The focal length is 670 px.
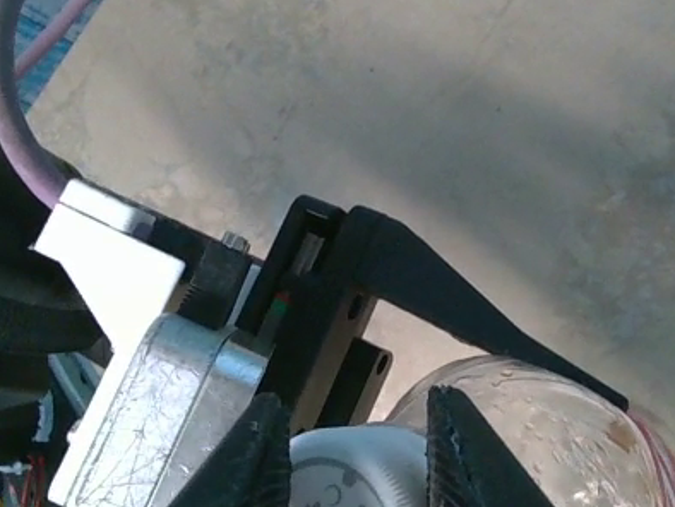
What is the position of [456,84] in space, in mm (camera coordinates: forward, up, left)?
(400, 103, -72)

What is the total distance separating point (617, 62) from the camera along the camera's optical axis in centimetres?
35.1

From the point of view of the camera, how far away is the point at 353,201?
1.379 feet

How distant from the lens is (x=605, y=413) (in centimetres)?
16.7

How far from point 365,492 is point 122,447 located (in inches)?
2.14

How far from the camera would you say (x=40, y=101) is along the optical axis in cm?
63.1

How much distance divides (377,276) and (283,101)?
313 millimetres

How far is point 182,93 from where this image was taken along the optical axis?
528mm

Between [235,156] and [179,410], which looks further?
[235,156]

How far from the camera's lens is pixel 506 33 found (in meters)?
0.390

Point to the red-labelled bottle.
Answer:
(555, 478)

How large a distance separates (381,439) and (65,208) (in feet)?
0.279

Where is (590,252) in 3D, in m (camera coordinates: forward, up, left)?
(0.339, 0.001, -0.128)

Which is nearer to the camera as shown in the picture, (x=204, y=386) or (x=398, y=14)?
(x=204, y=386)

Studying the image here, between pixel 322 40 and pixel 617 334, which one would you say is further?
pixel 322 40

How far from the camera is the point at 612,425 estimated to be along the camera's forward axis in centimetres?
16.6

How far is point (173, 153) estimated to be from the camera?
0.516m

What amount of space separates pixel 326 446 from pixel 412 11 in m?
0.378
